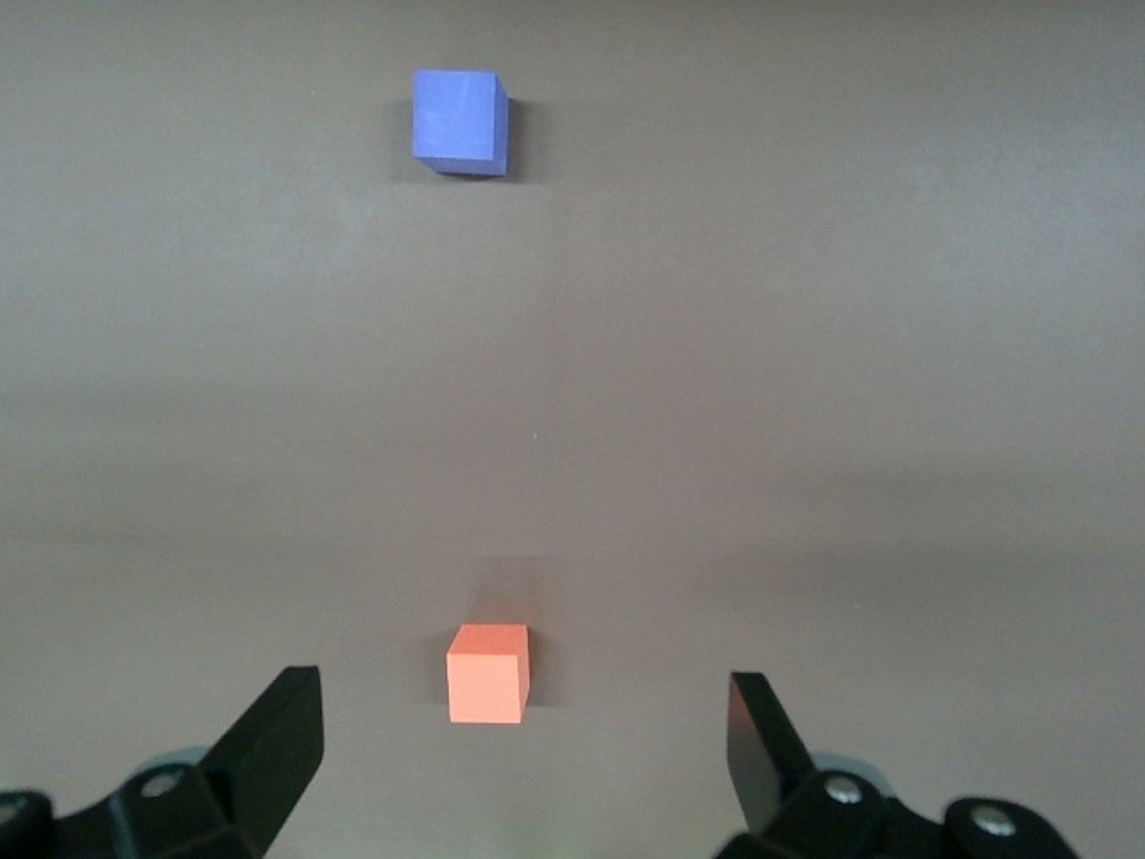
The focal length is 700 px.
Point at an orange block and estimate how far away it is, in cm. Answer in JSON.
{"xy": [487, 661], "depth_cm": 58.1}
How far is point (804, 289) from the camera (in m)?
0.564
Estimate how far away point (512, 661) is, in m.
0.580
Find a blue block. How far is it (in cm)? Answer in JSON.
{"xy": [458, 106], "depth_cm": 49.4}
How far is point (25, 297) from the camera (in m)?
0.596
